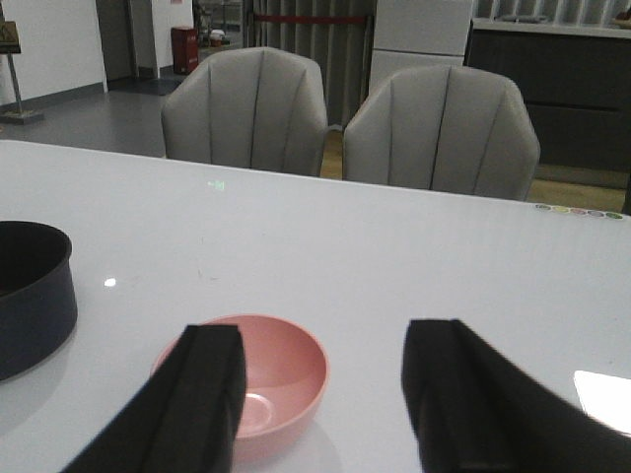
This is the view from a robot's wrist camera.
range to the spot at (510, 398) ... 7.9 centimetres
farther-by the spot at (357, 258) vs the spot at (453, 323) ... 54.6 centimetres
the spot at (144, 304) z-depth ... 54.3 centimetres
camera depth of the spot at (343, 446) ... 38.0 centimetres
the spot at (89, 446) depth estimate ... 7.3 centimetres
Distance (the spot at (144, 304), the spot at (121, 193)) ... 35.8 centimetres
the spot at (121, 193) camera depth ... 83.8 centimetres
